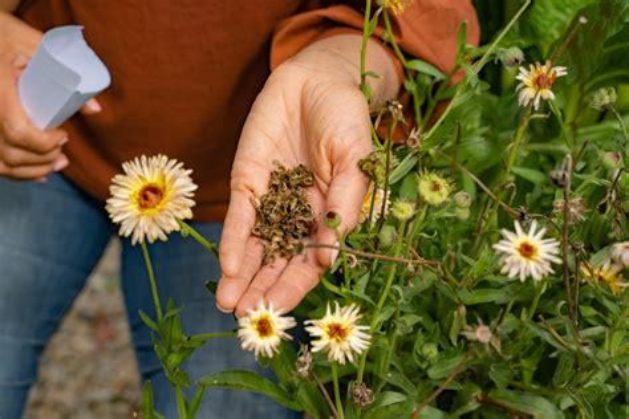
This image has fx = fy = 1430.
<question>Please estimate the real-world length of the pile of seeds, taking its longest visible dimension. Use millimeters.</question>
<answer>60</answer>
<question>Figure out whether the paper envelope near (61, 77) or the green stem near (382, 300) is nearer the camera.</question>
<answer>green stem</answer>
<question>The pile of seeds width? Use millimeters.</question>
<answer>39</answer>
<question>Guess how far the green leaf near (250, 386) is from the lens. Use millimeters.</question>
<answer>858</answer>
